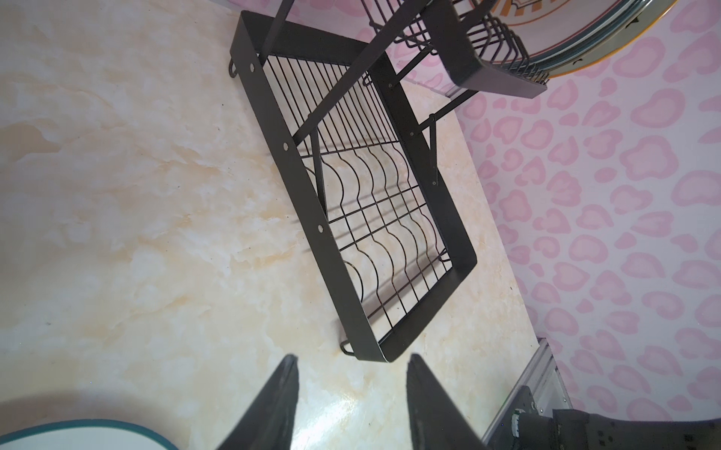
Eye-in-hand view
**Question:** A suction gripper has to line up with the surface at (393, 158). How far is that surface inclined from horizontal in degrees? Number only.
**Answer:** 4

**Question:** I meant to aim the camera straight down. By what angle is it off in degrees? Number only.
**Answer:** 44

